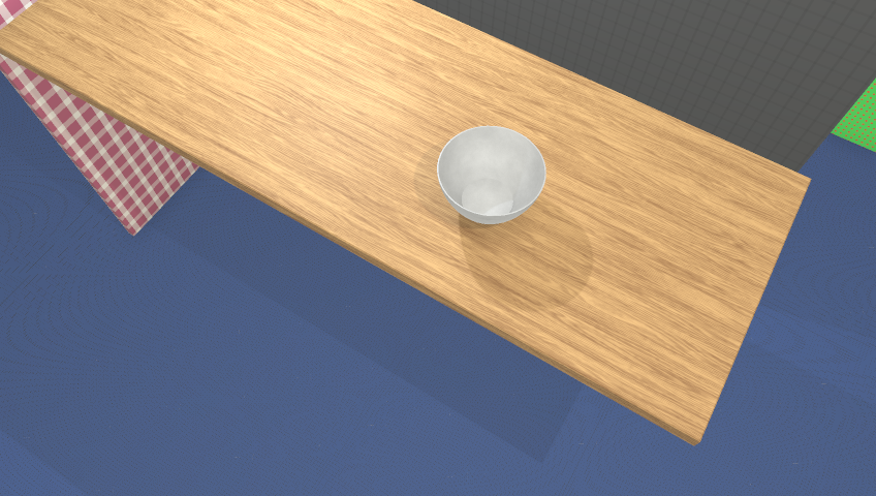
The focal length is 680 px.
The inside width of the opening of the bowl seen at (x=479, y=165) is 168 mm.
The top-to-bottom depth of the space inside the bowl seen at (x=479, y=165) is 91 mm.
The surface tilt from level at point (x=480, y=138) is 73°.
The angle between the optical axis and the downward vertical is 28°.
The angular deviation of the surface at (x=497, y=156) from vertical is 28°.
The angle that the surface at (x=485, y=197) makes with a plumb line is 90°.
